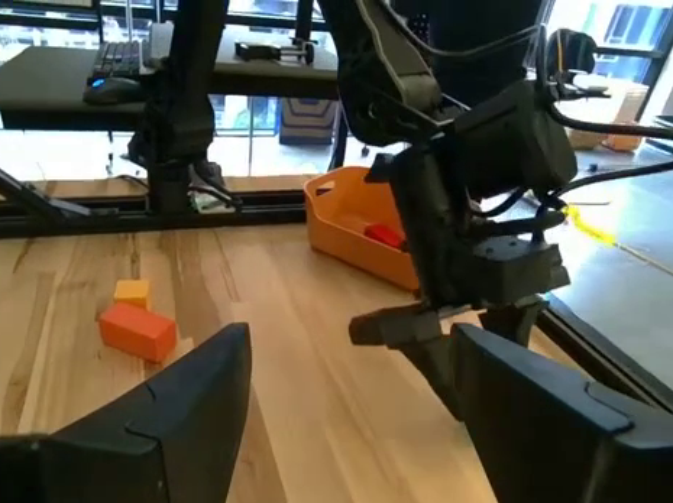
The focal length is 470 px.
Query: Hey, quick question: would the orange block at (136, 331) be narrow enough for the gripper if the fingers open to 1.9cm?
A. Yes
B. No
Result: B
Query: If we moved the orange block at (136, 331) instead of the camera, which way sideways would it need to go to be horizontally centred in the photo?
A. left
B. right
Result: B
